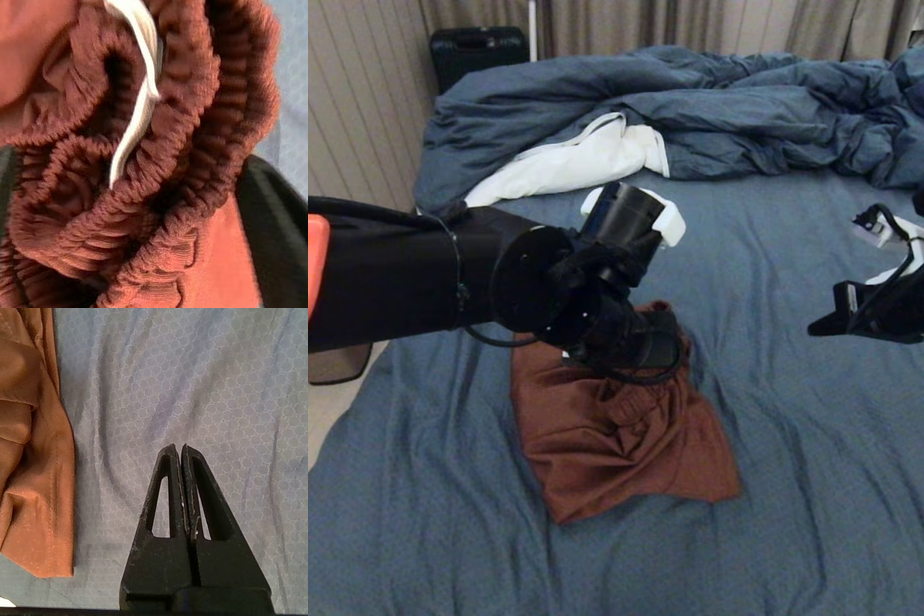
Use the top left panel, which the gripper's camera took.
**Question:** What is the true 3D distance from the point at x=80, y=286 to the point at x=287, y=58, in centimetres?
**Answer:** 18.9 centimetres.

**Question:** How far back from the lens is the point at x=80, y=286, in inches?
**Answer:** 6.0 inches.

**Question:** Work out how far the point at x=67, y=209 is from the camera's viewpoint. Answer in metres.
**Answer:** 0.139 metres.

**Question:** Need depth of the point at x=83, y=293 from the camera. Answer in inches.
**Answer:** 6.0 inches.

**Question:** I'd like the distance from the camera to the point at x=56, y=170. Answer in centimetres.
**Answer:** 13.7 centimetres.

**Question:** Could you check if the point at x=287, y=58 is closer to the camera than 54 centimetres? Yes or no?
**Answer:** Yes.

